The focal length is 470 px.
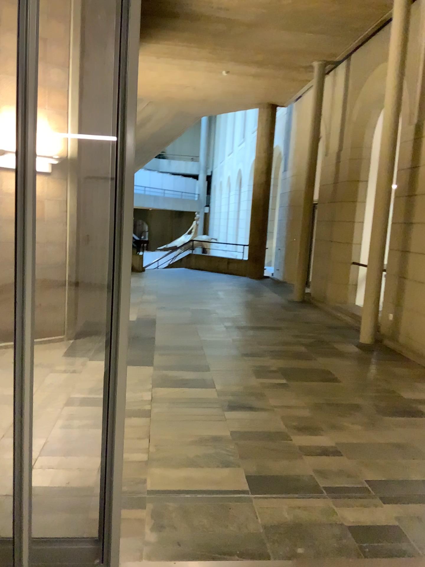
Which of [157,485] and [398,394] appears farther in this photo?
[398,394]

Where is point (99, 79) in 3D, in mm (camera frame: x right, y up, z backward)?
(-430, 758, -1811)

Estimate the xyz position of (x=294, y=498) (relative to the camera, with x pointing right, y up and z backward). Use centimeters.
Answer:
(47, -127, -270)

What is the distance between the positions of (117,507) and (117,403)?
0.44 m

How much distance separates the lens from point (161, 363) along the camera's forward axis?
16.4 feet

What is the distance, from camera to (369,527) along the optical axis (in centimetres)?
249

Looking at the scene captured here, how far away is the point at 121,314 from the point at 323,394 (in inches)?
123

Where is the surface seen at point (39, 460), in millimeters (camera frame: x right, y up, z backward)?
(-610, -651, -1675)

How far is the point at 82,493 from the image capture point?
8.43 ft

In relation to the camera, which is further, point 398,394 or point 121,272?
point 398,394

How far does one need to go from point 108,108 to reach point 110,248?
0.54 metres

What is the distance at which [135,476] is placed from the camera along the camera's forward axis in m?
2.85

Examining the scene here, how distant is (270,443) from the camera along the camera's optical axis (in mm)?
3379

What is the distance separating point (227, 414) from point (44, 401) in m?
2.43

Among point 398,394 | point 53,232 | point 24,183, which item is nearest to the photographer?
point 24,183

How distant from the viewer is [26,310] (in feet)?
4.92

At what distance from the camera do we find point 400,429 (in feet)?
12.4

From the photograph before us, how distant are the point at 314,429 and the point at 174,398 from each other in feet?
3.98

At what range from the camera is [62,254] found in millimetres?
1637

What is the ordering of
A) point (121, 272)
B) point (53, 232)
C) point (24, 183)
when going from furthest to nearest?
point (121, 272), point (53, 232), point (24, 183)

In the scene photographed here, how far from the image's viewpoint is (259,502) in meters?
2.64

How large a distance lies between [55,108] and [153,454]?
2355 millimetres

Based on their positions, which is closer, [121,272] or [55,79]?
[55,79]
